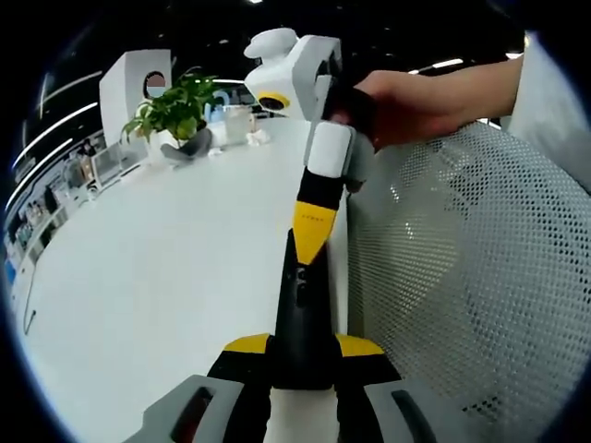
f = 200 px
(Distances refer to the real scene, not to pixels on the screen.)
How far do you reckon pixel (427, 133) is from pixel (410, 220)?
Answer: It's about 0.076 m.
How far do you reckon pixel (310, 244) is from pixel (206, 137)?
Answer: It's about 0.577 m.
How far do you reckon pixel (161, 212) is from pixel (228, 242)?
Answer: It's about 0.177 m.
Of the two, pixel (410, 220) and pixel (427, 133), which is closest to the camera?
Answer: Should be pixel (427, 133).
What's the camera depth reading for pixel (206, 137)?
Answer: About 0.494 m from the camera.
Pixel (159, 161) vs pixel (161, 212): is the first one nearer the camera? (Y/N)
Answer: N.
